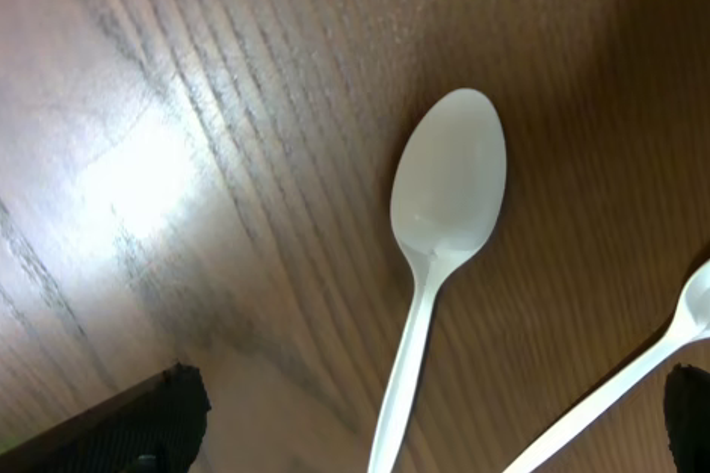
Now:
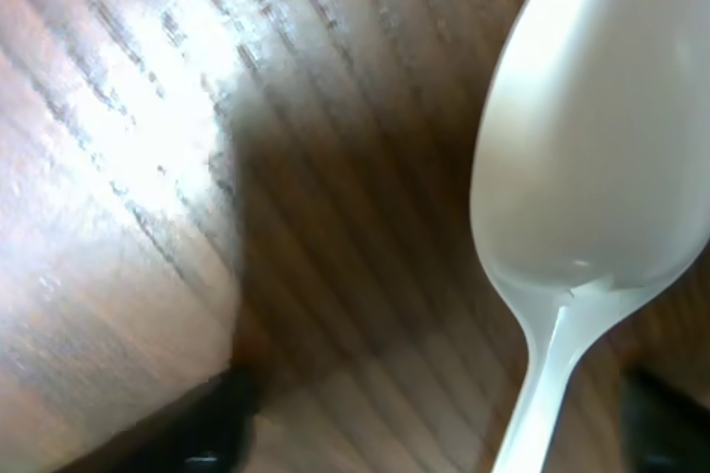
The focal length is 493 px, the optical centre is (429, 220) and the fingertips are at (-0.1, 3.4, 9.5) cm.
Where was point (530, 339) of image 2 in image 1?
[416, 277]
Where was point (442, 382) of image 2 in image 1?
[372, 309]
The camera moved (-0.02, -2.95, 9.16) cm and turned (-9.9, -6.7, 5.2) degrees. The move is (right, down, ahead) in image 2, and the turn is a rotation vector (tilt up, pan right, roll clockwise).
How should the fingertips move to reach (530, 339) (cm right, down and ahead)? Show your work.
In image 1: (416, 277)
Lens distortion: small
Corrected for the turn = (416, 277) rotated by (9.9, 6.7, -5.2) degrees = (475, 190)
Parallax in y = 190 - 339 = -149 px
Pixels from centre = 190 - 220 = -30 px
Depth = (focal length * move down - pixels from centre * move ahead) / parallax = (493 * (-2.95) - (-30) * 9.16) / (-149) = (-1454.35 - (-274.8)) / (-149) = -1179.55 / (-149) = 7.9 cm
Right of the camera = (x - centre x) * depth / focal length = (530 - 429) * 7.9 / 493 = 1.6 cm
Down from the camera = (y - centre y) * depth / focal length = (339 - 220) * 7.9 / 493 = 1.9 cm
Offset = (right, down, depth) - fingertips = (1.6, 1.9, 7.9) - (-0.1, 3.4, 9.5) = (1.7, -1.5, -1.6) cm
Would the fingertips close on that exact spot? no
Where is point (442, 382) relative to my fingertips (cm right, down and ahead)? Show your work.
In image 1: (372, 309)
Lens distortion: small
Corrected for the turn = (372, 309) rotated by (9.9, 6.7, -5.2) degrees = (435, 225)
Parallax in y = 225 - 382 = -157 px
Pixels from centre = 225 - 220 = 5 px
Depth = (focal length * move down - pixels from centre * move ahead) / parallax = (493 * (-2.95) - 5 * 9.16) / (-157) = (-1454.35 - 45.8) / (-157) = -1500.15 / (-157) = 9.6 cm
Right of the camera = (x - centre x) * depth / focal length = (442 - 429) * 9.6 / 493 = 0.3 cm
Down from the camera = (y - centre y) * depth / focal length = (382 - 220) * 9.6 / 493 = 3.2 cm
Offset = (right, down, depth) - fingertips = (0.3, 3.2, 9.6) - (-0.1, 3.4, 9.5) = (0.4, -0.2, 0.1) cm
Would the fingertips close on that exact spot? yes
